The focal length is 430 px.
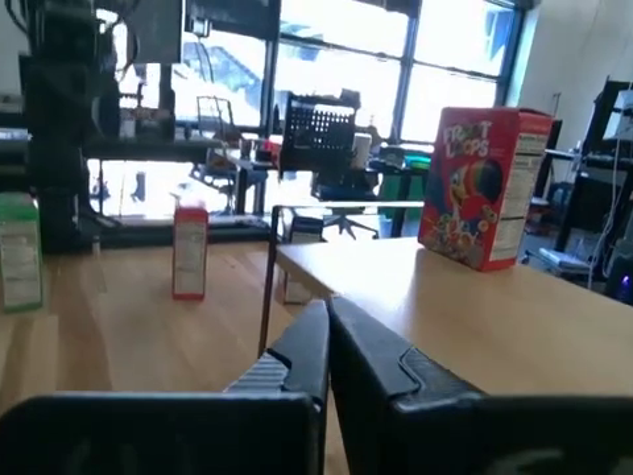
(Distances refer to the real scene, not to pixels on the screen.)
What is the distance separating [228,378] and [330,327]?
358 millimetres

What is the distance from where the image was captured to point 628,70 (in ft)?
13.89

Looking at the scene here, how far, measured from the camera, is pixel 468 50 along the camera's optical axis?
466.7cm

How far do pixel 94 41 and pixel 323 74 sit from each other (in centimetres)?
402.9

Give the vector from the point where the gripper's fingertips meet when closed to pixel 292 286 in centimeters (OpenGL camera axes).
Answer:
(-3.7, -4.8, -47.2)

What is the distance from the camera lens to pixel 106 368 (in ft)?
1.30

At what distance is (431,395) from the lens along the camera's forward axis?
5.9 cm

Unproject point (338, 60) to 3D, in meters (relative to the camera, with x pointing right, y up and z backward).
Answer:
(0.203, 1.728, -4.185)

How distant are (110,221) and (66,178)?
14.4 centimetres

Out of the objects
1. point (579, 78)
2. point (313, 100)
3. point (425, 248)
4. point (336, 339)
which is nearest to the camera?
point (336, 339)

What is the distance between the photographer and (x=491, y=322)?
0.825 feet

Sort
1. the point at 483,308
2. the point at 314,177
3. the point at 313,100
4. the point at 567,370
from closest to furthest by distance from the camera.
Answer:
the point at 567,370, the point at 483,308, the point at 313,100, the point at 314,177

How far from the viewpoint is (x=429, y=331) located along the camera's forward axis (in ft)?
0.76

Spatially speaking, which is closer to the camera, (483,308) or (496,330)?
(496,330)

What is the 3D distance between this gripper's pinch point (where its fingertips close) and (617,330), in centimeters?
23.3

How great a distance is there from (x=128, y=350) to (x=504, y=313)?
0.36 metres

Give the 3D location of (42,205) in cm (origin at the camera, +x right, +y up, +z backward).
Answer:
(-41.8, 4.9, -62.1)

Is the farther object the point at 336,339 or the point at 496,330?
the point at 496,330

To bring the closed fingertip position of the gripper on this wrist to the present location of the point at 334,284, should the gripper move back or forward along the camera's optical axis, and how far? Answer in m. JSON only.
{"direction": "forward", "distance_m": 0.171}

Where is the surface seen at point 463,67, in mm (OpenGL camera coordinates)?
(1571, 1825, -4704)

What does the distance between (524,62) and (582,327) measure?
5.37m

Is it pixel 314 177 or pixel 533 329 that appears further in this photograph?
pixel 314 177

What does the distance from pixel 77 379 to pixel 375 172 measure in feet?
10.15

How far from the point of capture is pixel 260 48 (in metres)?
3.85

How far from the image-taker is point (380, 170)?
335.3 cm

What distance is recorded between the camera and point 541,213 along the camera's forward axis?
4.41m

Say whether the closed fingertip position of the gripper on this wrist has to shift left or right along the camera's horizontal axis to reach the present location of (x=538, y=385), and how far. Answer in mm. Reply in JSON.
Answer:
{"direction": "right", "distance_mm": 93}
